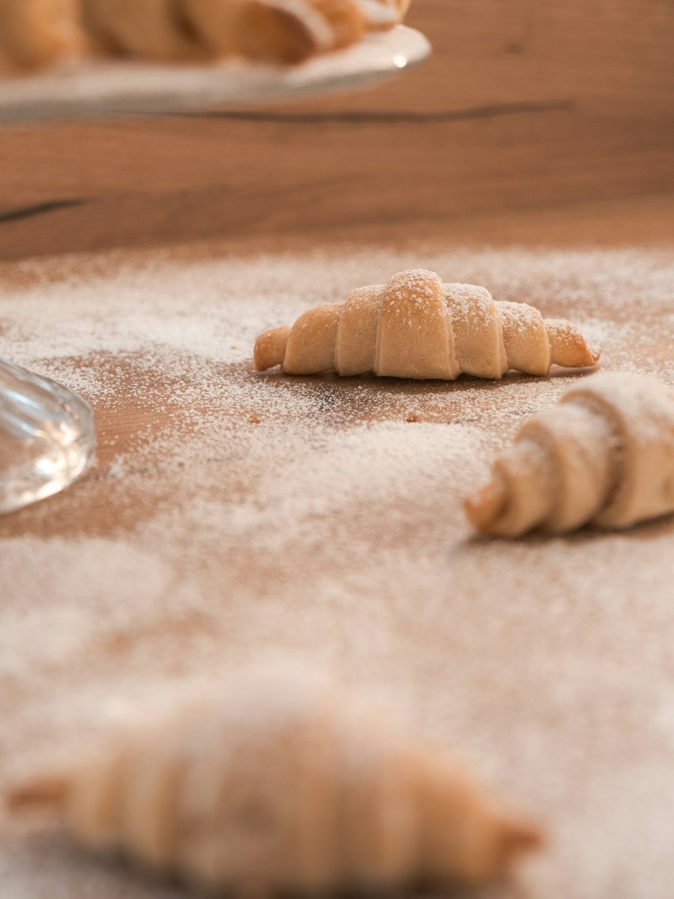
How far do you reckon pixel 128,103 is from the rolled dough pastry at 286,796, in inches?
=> about 6.3 inches
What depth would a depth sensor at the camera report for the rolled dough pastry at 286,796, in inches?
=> about 10.0 inches
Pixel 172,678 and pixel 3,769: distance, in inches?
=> about 1.7 inches
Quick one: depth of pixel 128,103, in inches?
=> about 13.3 inches
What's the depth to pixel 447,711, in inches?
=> about 12.5 inches
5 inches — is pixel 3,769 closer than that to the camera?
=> no
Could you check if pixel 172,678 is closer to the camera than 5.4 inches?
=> no
